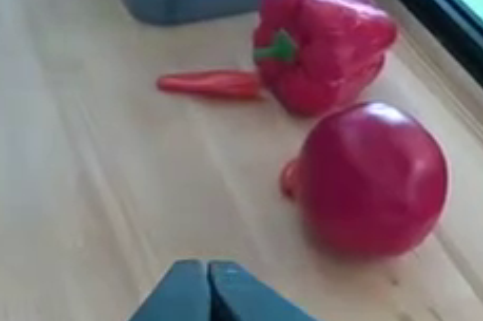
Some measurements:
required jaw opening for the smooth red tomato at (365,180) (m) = 0.067
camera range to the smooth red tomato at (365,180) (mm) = 290
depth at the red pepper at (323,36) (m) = 0.350
